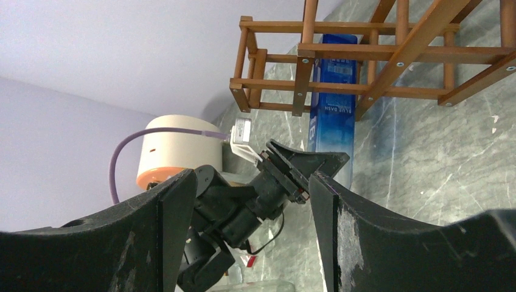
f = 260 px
how much do we shift the wrist sideways to center the fingers on the rack at column 377, row 58
a. left 13.5 cm b. right 13.5 cm
b.
Along the approach direction, how far must the gripper still advance to reach the blue box at column 333, row 109?
a. 13.4 cm b. 75.5 cm c. 23.8 cm d. 42.4 cm
c.
How far left or right of the fingertips is the blue box at column 333, row 109?
a. right 11.9 cm b. left 11.9 cm
a.
Still short of the rack at column 377, row 58 after the jaws advance 7 cm straight ahead?
a. No b. Yes
b.
